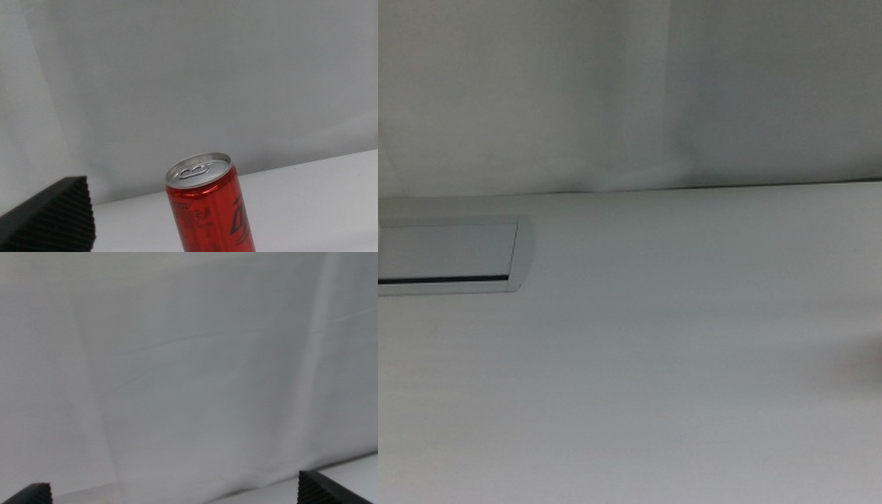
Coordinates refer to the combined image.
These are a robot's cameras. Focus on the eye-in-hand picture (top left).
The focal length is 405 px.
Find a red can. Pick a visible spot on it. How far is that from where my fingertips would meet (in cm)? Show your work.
Where the fingertips would meet: pixel (266, 205), depth ≈ 11.9 cm
Red can: pixel (209, 210), depth ≈ 29.5 cm
Forward = object depth - fingertip depth = 29.5 - 11.9 = 17.6 cm
Right of the fingertips ≈ -3.0 cm
Down from the fingertips ≈ 5.1 cm
Distance = √(forward² + right² + down²) = √(17.6² + (-3.0)² + 5.1²) = 18.6 cm
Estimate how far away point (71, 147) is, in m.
0.609
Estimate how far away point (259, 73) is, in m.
0.595
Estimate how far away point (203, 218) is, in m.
0.297
